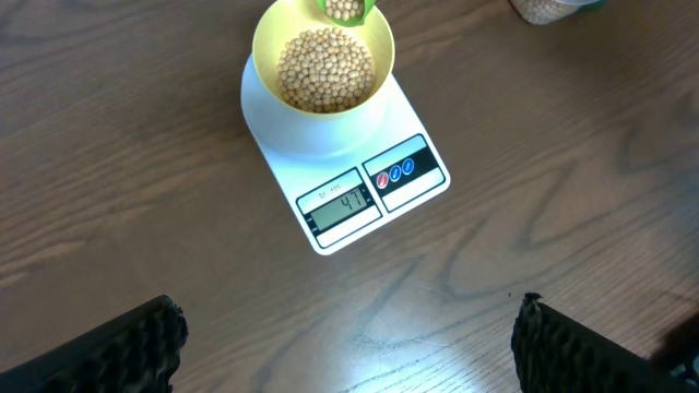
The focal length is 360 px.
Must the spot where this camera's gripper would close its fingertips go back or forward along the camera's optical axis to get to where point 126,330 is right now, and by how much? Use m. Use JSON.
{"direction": "back", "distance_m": 0.020}

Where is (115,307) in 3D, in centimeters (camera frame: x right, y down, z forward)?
(-22.8, 10.6, 33.7)

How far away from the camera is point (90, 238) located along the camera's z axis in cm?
34.7

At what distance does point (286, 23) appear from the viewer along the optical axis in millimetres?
322

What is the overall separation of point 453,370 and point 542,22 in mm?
381

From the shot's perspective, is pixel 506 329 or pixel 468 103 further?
pixel 468 103

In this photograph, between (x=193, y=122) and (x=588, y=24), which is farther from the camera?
(x=588, y=24)

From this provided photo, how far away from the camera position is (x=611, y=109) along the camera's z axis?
15.10 inches

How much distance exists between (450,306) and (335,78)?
0.24 meters

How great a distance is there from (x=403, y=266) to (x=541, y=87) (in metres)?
0.25

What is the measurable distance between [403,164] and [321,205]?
8.9 cm

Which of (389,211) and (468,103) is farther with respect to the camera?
(468,103)

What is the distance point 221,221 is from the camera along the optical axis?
0.35 meters

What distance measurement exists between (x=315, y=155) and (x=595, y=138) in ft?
0.99

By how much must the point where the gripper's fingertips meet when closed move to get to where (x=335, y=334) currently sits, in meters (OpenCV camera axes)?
(-0.015, 0.098, 0.244)

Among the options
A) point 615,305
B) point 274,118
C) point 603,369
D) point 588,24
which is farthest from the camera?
point 588,24

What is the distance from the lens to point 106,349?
70mm

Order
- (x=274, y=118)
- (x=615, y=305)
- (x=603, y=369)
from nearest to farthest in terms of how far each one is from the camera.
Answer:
(x=603, y=369)
(x=274, y=118)
(x=615, y=305)

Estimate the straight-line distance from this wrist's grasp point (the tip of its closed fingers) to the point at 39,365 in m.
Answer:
0.06

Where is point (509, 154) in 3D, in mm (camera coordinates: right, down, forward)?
(165, -45, 372)

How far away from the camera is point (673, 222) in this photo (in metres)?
0.37

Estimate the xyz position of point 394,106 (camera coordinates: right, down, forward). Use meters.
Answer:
(0.042, -0.090, 0.353)

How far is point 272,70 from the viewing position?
0.32m

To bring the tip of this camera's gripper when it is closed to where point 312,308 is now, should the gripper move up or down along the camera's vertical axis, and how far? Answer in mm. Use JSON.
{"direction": "down", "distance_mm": 74}

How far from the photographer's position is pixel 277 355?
1.099 ft

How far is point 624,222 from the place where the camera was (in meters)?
0.36

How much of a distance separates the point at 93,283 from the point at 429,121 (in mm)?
372
